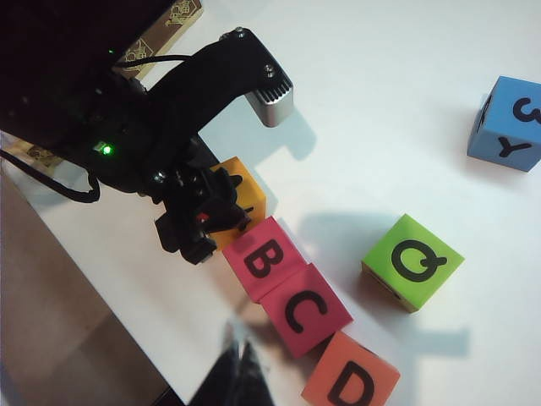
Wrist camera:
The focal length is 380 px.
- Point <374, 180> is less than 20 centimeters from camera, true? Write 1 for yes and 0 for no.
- 0
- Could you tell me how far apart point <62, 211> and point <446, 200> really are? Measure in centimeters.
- 38.9 centimeters
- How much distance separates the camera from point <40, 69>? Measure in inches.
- 6.3 inches
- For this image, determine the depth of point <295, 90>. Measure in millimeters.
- 403 millimeters
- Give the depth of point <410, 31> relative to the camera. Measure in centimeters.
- 39.5 centimeters
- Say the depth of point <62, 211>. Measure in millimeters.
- 419 millimeters
